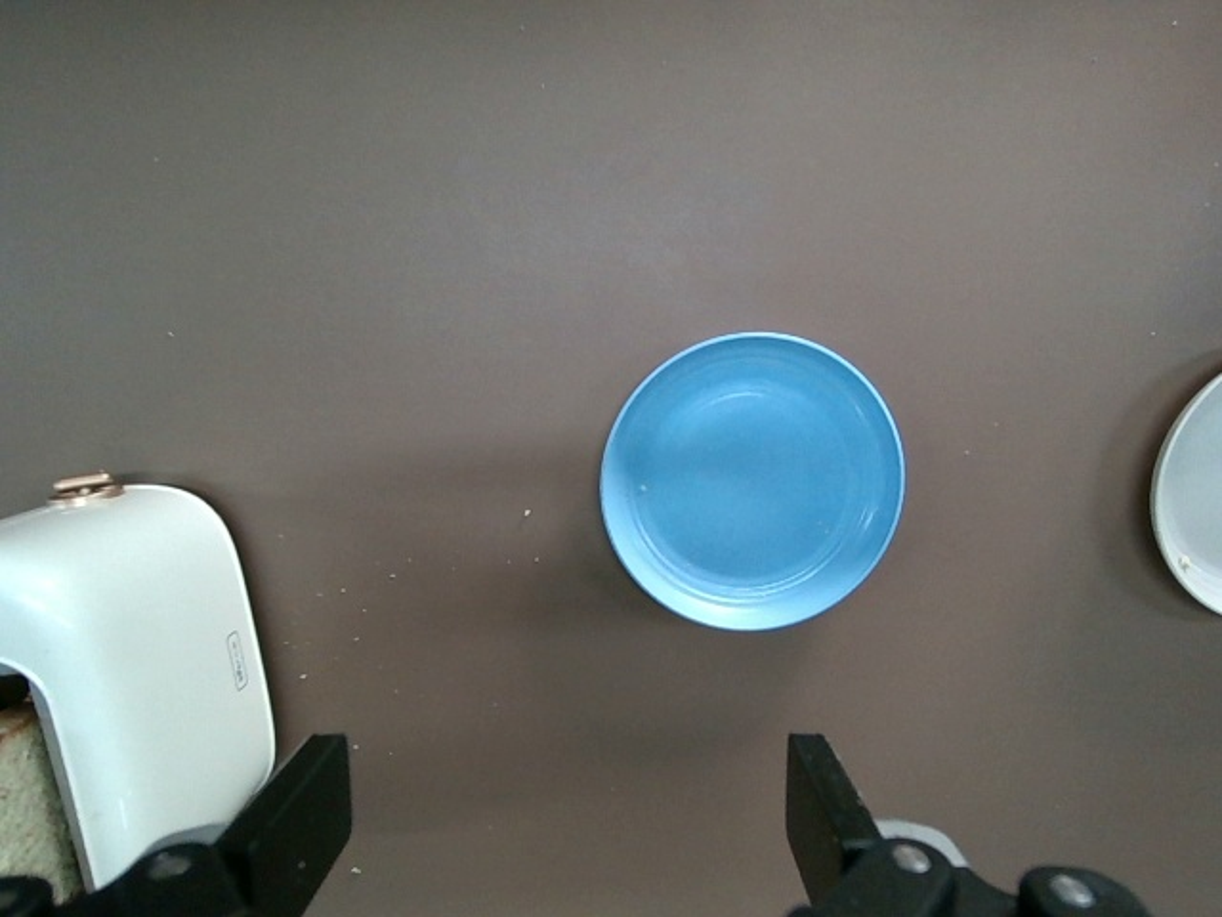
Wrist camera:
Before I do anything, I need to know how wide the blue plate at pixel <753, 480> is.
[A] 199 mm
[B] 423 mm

A

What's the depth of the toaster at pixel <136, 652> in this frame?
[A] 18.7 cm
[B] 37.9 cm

B

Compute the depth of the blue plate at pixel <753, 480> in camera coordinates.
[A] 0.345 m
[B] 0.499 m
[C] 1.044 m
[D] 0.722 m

B

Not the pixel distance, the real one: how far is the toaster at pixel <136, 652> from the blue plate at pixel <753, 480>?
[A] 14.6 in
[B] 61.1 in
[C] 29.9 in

A

